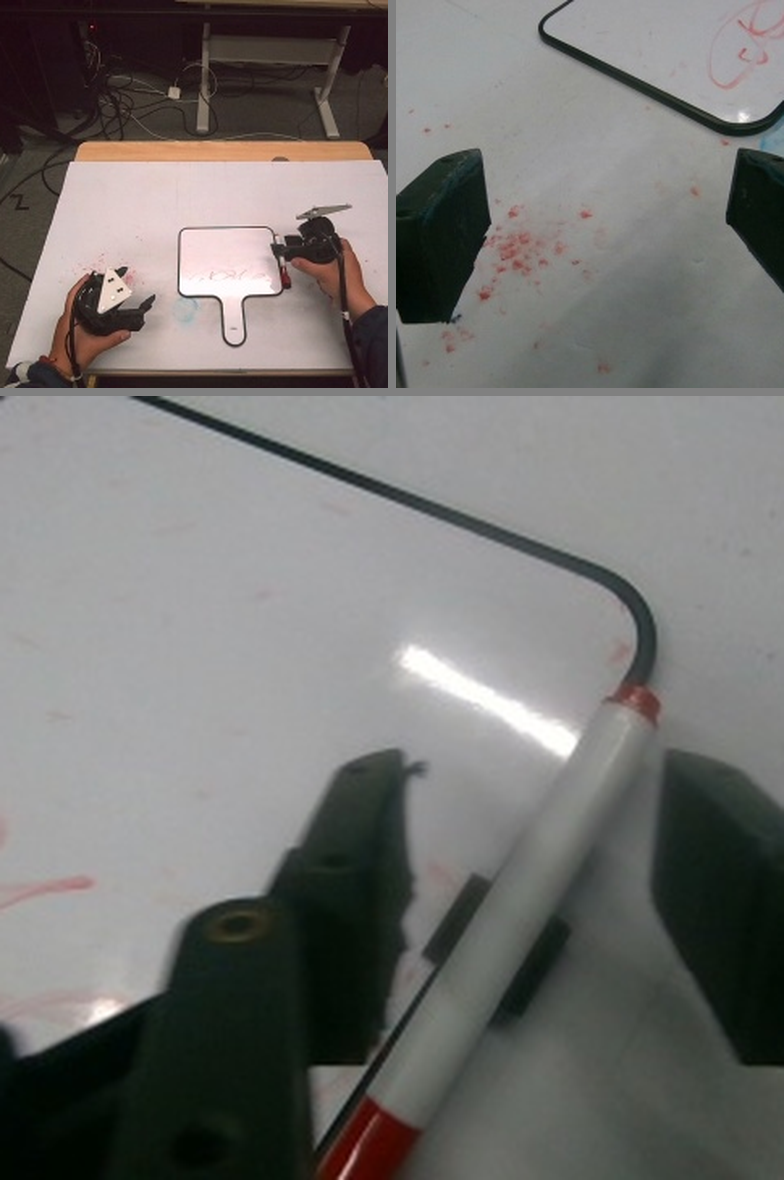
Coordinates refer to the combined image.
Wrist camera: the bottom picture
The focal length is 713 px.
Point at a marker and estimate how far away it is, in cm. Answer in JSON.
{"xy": [521, 919], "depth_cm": 11.1}
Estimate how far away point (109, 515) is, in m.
0.175
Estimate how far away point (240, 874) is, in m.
0.131
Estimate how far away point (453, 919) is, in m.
0.120
